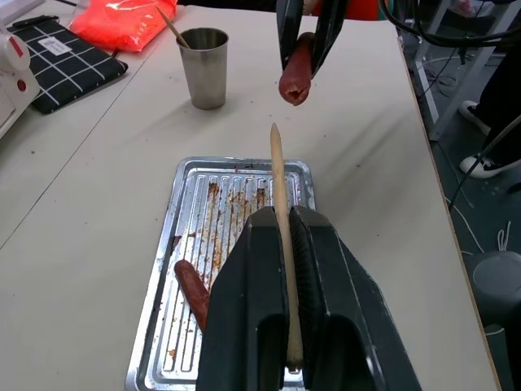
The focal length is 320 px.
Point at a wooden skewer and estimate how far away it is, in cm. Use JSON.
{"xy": [279, 191], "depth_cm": 10.3}
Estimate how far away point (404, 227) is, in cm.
29.9
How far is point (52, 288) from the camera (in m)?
0.26
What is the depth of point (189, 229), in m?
0.29
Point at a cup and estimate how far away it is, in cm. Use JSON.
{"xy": [203, 67], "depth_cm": 37.0}
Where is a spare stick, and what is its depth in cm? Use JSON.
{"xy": [171, 26], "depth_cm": 37.4}
